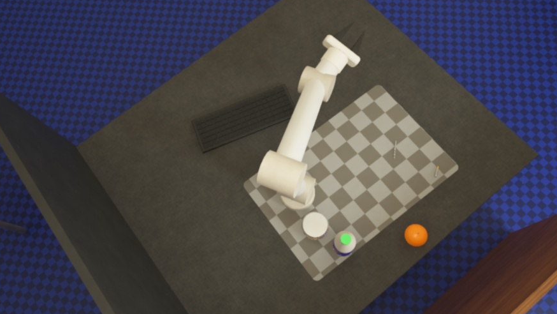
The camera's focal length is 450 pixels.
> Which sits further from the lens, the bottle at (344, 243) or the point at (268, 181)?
bottle at (344, 243)
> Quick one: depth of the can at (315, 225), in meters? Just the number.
1.39
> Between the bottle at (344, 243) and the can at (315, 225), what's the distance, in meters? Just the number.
0.16
